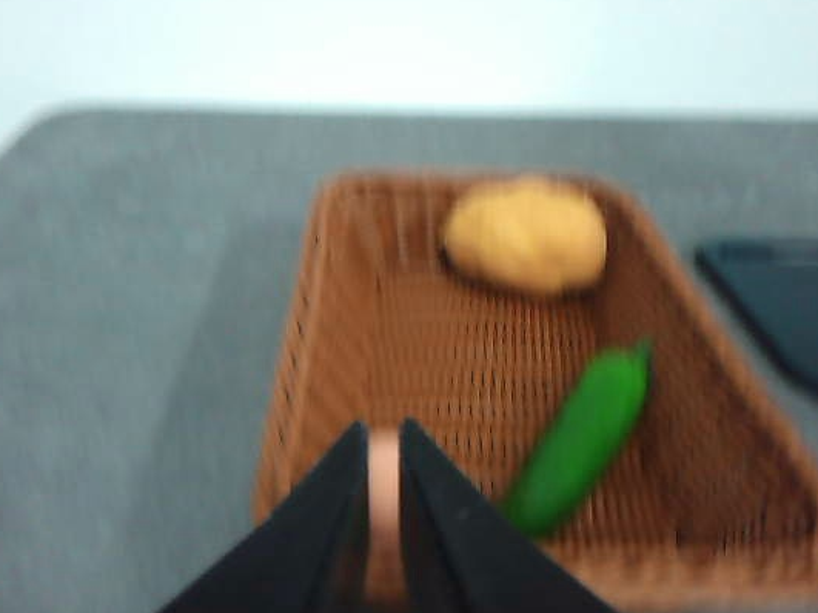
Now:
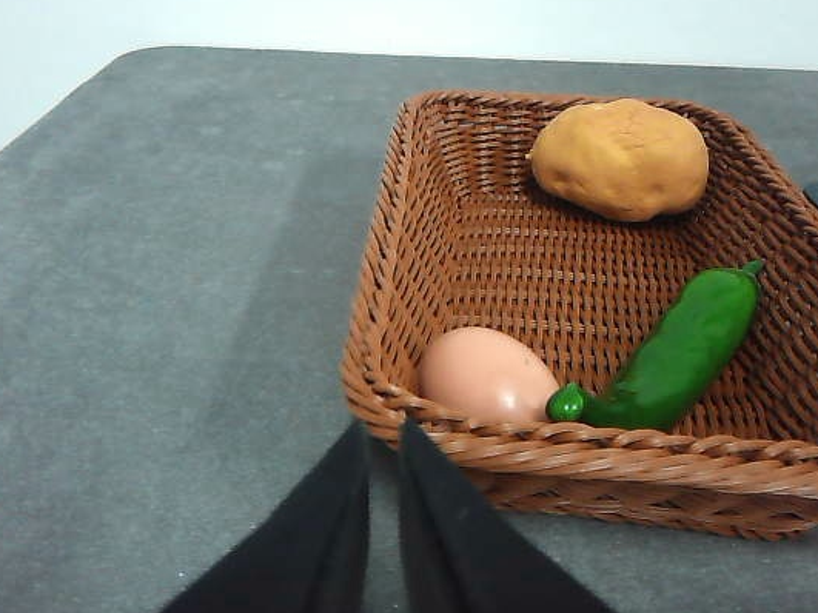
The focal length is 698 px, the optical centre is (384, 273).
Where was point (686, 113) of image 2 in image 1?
[585, 189]
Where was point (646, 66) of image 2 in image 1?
[556, 122]
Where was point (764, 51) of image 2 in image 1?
[664, 105]
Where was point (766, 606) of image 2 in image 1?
out of view
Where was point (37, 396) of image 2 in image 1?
out of view
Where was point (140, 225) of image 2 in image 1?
[58, 314]
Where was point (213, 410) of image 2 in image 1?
[131, 521]
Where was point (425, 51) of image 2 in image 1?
[347, 109]
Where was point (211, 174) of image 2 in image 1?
[131, 253]
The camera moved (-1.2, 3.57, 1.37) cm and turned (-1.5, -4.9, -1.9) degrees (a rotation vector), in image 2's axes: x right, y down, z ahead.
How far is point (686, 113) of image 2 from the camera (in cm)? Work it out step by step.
In image 1: (585, 189)
Lens distortion: small
Without the rotation = (585, 189) rotated by (1.5, 4.9, 1.9) degrees = (655, 176)
Parallax in y = 176 − 113 = 63 px
Pixels from centre = 176 − 273 = -97 px
Depth = (focal length × move down − pixels from centre × move ahead) ÷ parallax = (698 × 3.57 − (-97) × 1.37) ÷ 63 = (2491.86 − (-132.89)) ÷ 63 = 2624.75 ÷ 63 = 41.7 cm
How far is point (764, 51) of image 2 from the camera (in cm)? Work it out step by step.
In image 1: (664, 105)
Lens distortion: small
Without the rotation = (664, 105) rotated by (1.5, 4.9, 1.9) degrees = (744, 89)
Parallax in y = 89 − 51 = 38 px
Pixels from centre = 89 − 273 = -184 px
Depth = (focal length × move down − pixels from centre × move ahead) ÷ parallax = (698 × 3.57 − (-184) × 1.37) ÷ 38 = (2491.86 − (-252.08)) ÷ 38 = 2743.94 ÷ 38 = 72.2 cm
